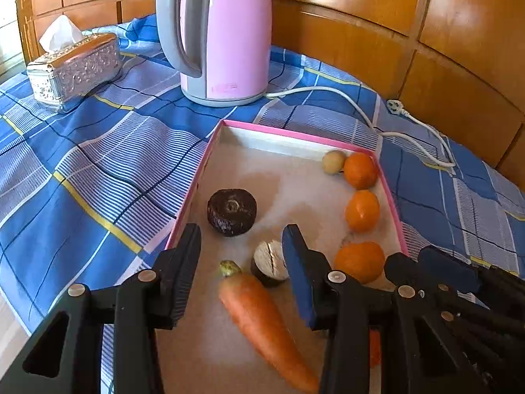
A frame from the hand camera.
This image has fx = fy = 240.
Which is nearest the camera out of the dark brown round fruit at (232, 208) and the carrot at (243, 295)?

The carrot

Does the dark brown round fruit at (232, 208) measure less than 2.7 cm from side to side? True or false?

False

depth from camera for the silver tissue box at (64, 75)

30.1 cm

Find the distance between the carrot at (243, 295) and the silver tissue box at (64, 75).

40.7 cm

